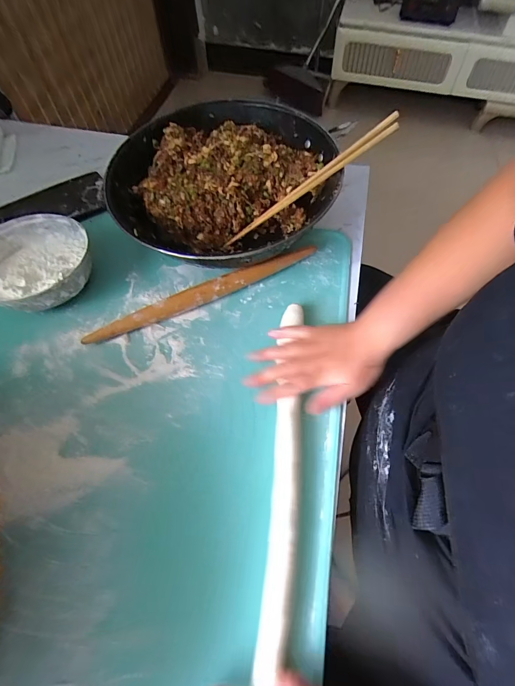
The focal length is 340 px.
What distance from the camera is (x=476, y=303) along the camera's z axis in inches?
8.77

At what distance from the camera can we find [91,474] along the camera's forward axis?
1.197 feet

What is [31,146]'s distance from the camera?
2.231 feet

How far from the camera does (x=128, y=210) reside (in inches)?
19.28

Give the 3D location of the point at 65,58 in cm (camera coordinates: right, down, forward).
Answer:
(-67.7, -101.6, 130.9)

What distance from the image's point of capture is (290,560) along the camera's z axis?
29.0 centimetres

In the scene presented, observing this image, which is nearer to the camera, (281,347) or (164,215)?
(281,347)

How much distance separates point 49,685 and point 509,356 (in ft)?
1.366

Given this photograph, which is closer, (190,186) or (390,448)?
(390,448)

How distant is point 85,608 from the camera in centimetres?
30.8

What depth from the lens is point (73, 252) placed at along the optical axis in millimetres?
475

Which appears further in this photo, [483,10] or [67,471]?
[483,10]

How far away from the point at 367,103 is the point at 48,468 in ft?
7.391

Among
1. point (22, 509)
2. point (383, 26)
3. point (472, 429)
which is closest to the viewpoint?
point (472, 429)

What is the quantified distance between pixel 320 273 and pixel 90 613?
45.3 centimetres

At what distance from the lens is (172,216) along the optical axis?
49.2 cm

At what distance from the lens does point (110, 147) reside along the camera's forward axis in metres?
0.656

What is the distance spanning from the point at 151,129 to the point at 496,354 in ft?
1.823

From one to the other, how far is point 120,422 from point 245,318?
19.3 centimetres

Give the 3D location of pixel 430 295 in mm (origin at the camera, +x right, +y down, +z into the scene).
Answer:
(176, -48, 332)

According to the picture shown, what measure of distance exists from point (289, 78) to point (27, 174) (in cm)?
173.6

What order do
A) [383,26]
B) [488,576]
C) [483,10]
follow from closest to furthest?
[488,576]
[483,10]
[383,26]

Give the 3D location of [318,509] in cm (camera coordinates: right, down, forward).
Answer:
(6.3, 16.6, 33.2)
